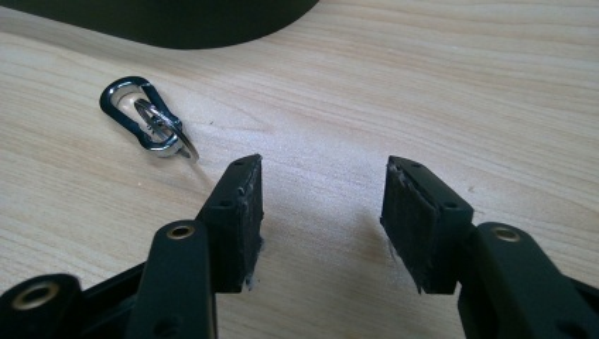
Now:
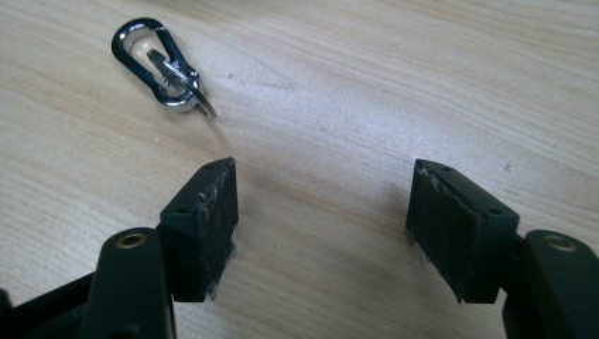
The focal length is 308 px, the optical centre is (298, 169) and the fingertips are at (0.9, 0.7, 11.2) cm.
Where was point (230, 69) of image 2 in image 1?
[211, 117]
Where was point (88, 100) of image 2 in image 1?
[73, 151]
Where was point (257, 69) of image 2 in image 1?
[236, 116]
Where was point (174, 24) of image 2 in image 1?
[159, 81]
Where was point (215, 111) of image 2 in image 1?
[198, 153]
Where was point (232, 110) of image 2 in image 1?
[213, 153]
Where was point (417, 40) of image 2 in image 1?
[377, 85]
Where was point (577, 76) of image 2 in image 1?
[516, 108]
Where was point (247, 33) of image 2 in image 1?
[226, 86]
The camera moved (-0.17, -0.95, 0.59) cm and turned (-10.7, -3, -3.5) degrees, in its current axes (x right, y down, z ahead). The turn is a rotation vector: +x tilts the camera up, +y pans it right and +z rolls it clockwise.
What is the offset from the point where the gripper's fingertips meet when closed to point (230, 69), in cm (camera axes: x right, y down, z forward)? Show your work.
Match in image 1: (211, 117)
Lens distortion: small
With the camera's turn undone = (211, 117) rotated by (10.7, 3, 3.5) degrees = (229, 51)
Parallax in y = 51 - 69 = -18 px
Pixels from centre = 51 - 169 = -118 px
Depth = (focal length × move down - pixels from centre × move ahead) / parallax = (308 × (-0.95) - (-118) × 0.59) / (-18) = (-292.6 - (-69.62)) / (-18) = -222.98 / (-18) = 12.4 cm
Right of the camera = (x - centre x) × depth / focal length = (230 - 298) × 12.4 / 308 = -2.7 cm
Down from the camera = (y - centre y) × depth / focal length = (69 - 169) × 12.4 / 308 = -4.0 cm
From the fingertips = (right, down, depth) - fingertips = (-2.7, -4.0, 12.4) - (0.9, 0.7, 11.2) = (-3.6, -4.7, 1.2) cm
Would closing now pinch that exact spot? no
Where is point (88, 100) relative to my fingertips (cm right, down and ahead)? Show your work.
Match in image 1: (73, 151)
Lens distortion: small
With the camera's turn undone = (73, 151) rotated by (10.7, 3, 3.5) degrees = (93, 80)
Parallax in y = 80 - 100 = -20 px
Pixels from centre = 80 - 169 = -89 px
Depth = (focal length × move down - pixels from centre × move ahead) / parallax = (308 × (-0.95) - (-89) × 0.59) / (-20) = (-292.6 - (-52.51)) / (-20) = -240.09 / (-20) = 12.0 cm
Right of the camera = (x - centre x) × depth / focal length = (88 - 298) × 12.0 / 308 = -8.2 cm
Down from the camera = (y - centre y) × depth / focal length = (100 - 169) × 12.0 / 308 = -2.7 cm
From the fingertips = (right, down, depth) - fingertips = (-8.2, -2.7, 12.0) - (0.9, 0.7, 11.2) = (-9.1, -3.4, 0.8) cm
Would closing now pinch that exact spot? no
